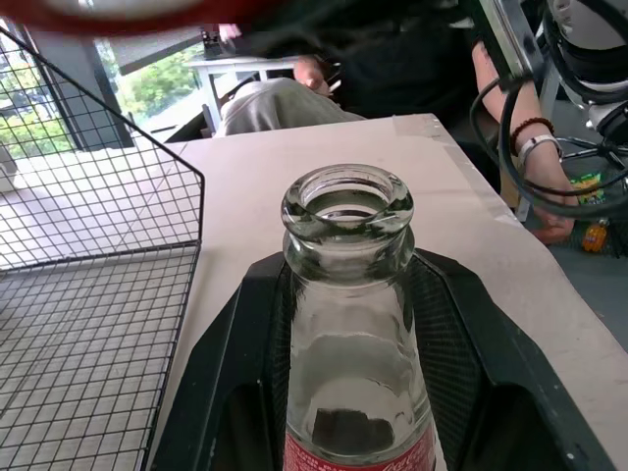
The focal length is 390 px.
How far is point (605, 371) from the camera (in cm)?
21.0
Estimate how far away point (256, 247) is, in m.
0.35
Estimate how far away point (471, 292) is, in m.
0.07
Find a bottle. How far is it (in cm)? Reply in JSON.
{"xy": [360, 308], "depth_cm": 8.2}
